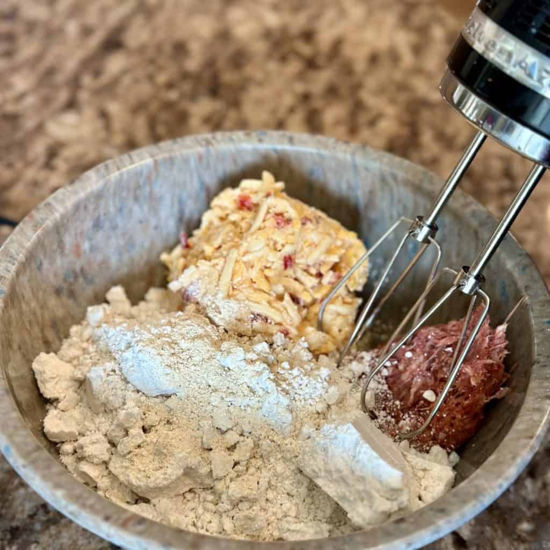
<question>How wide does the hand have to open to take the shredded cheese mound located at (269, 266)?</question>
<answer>10.8cm.</answer>
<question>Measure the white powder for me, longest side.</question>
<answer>21.0cm.</answer>
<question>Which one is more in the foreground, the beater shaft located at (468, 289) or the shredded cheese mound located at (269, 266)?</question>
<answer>The beater shaft.</answer>
